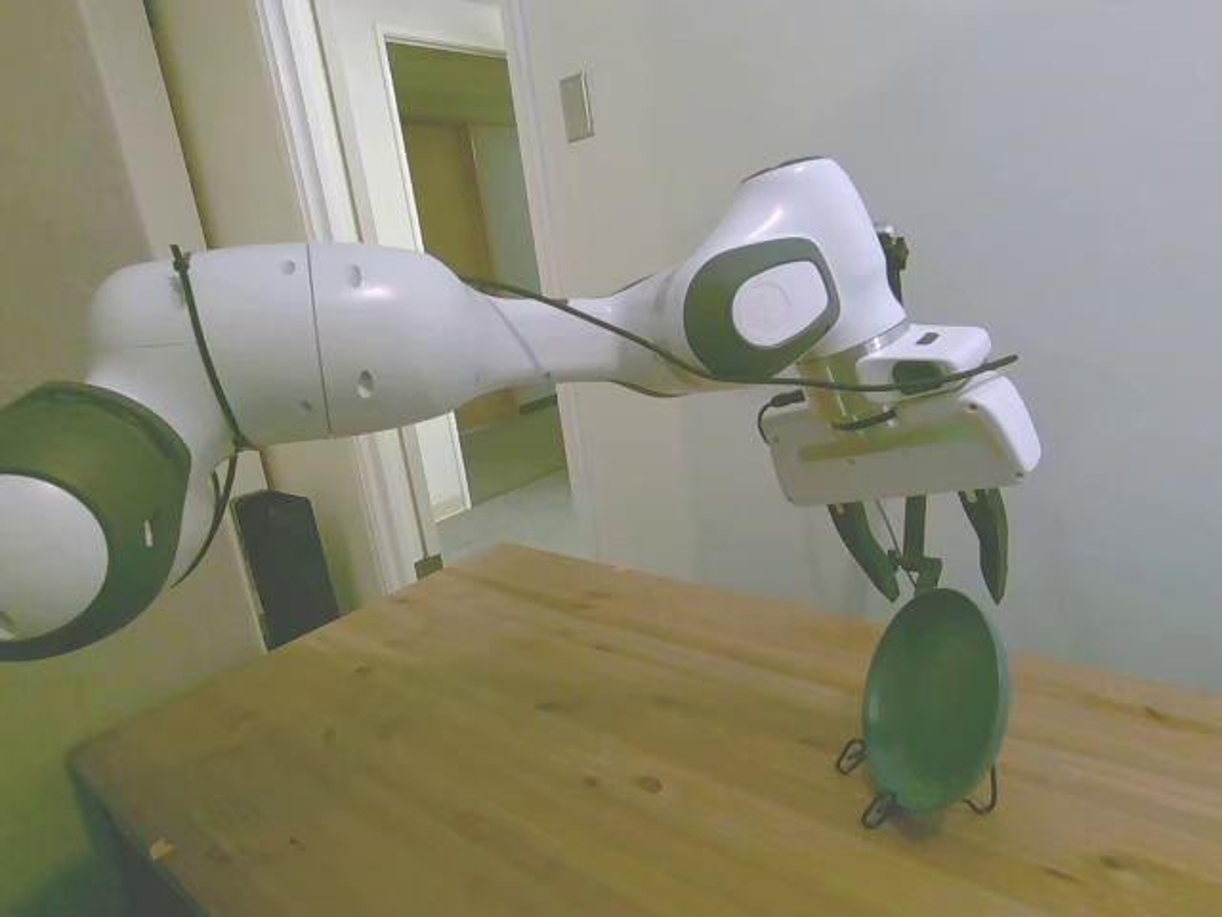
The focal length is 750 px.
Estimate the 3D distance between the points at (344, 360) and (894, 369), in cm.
34.4
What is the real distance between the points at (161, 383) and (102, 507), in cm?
7.4
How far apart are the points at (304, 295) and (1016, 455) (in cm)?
43.6
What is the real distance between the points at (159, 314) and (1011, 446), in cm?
49.3
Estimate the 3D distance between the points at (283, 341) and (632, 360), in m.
0.259
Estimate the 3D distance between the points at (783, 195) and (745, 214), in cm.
2.8
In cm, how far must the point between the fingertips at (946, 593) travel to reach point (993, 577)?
5.2
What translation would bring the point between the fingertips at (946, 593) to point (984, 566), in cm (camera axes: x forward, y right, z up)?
-4.5, 0.7, 2.8
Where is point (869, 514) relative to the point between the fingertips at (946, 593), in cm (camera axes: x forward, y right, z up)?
1.9, -5.4, 6.0
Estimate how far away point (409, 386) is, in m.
0.401
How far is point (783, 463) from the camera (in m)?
0.617
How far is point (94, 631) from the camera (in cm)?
32.1
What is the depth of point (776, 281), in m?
0.464
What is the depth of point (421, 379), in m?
0.402
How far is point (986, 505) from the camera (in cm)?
52.2
